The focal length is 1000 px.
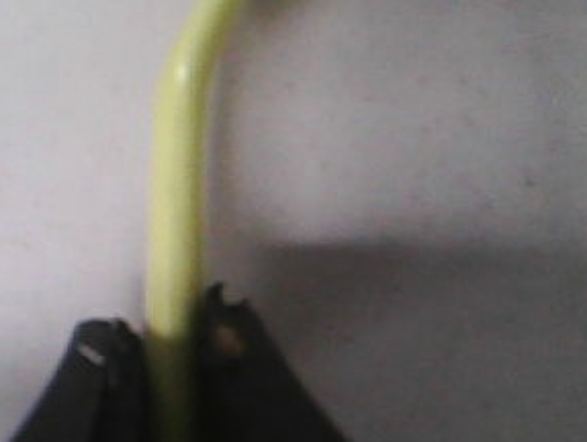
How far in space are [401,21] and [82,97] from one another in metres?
0.04

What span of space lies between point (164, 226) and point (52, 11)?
36mm

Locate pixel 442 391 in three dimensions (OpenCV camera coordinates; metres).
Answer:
(0.019, 0.021, 0.136)

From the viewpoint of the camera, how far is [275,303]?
0.450 feet

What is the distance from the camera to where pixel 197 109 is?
5.16 inches

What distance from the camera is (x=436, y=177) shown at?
5.37 inches

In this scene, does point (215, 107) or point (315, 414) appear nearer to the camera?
point (315, 414)

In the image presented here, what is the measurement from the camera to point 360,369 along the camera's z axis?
0.449 feet

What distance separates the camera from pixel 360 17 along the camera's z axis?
0.445ft

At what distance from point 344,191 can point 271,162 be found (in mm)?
11

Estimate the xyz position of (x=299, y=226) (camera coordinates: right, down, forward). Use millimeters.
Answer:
(1, 1, 138)

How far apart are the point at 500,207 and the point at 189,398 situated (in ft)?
0.16

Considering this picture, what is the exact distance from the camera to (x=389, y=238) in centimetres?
13.7

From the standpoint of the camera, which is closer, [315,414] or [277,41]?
[315,414]

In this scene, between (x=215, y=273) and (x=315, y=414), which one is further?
(x=215, y=273)

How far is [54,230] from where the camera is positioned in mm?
141

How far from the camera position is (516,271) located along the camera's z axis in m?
0.14

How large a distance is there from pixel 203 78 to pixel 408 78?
0.03m

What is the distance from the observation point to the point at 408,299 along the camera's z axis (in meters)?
0.14

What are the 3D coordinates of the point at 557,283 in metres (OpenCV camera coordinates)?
(0.033, 0.007, 0.134)

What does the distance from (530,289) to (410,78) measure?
0.03 meters
